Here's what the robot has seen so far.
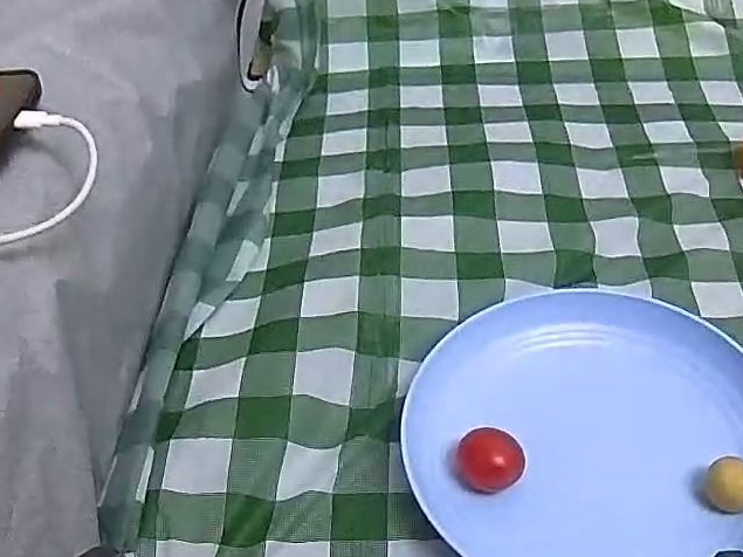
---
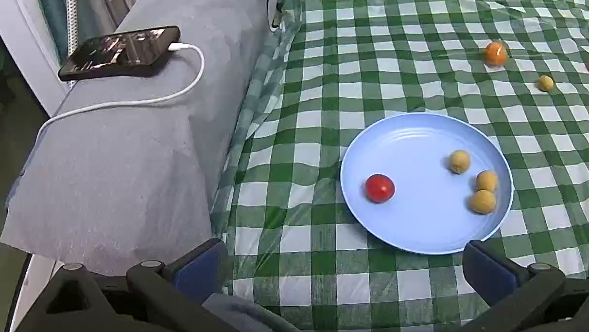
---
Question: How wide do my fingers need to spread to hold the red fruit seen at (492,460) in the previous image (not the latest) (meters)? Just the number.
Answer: 0.033

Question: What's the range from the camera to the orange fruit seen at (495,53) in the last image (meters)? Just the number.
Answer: 0.529

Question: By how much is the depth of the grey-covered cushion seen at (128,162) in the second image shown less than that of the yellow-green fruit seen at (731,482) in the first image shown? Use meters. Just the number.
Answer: 0.118

